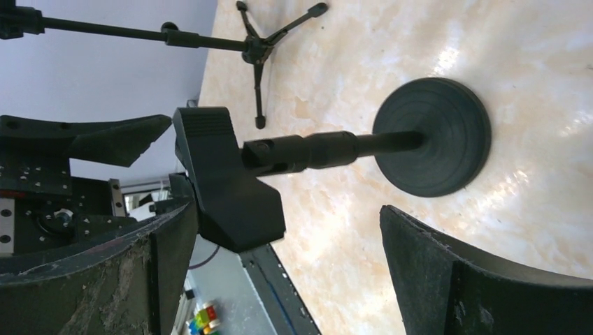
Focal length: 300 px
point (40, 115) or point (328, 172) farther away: point (40, 115)
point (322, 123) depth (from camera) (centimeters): 39
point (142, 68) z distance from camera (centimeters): 64
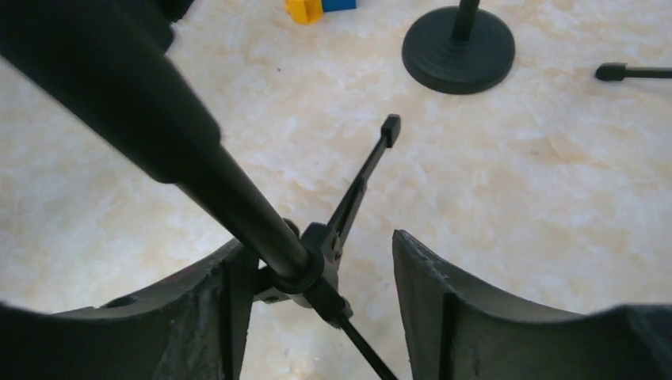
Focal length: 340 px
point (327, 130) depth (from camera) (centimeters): 33
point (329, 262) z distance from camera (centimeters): 15
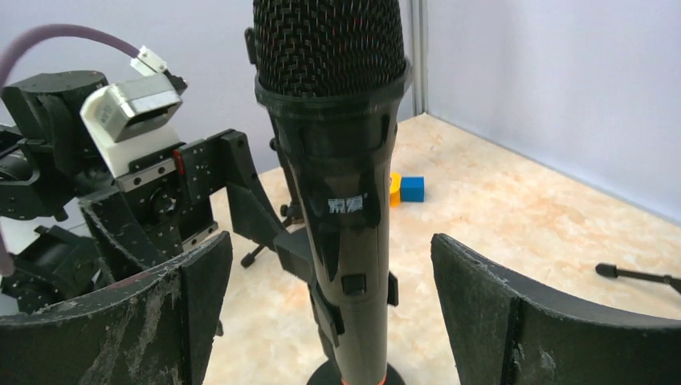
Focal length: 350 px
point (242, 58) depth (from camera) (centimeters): 68
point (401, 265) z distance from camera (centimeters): 49
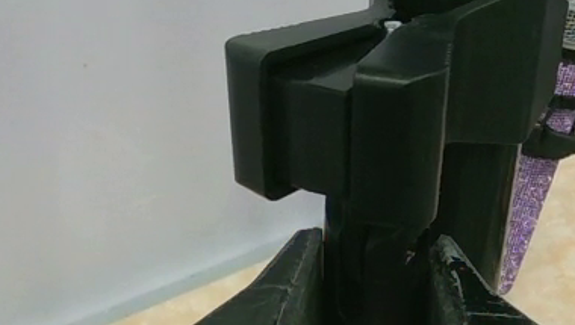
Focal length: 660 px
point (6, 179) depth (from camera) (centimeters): 46
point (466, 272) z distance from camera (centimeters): 11
